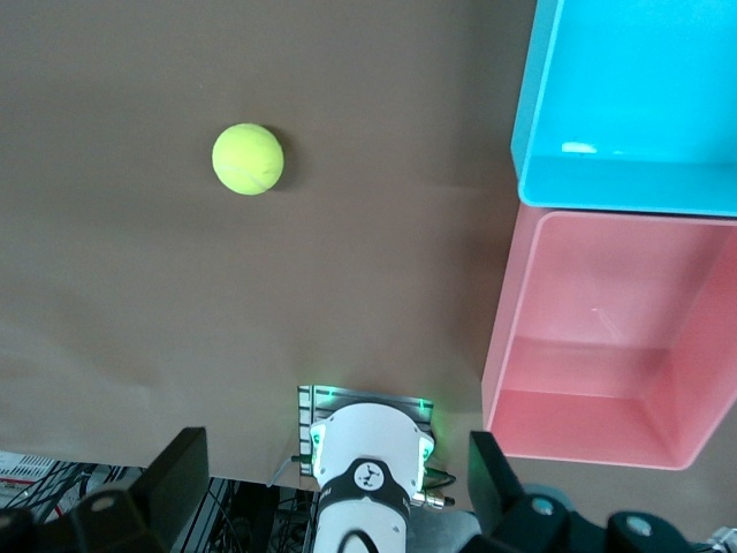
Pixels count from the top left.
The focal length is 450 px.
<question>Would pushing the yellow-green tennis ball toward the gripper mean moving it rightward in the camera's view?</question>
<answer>yes</answer>
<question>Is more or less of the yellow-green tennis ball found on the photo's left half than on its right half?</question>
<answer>more</answer>
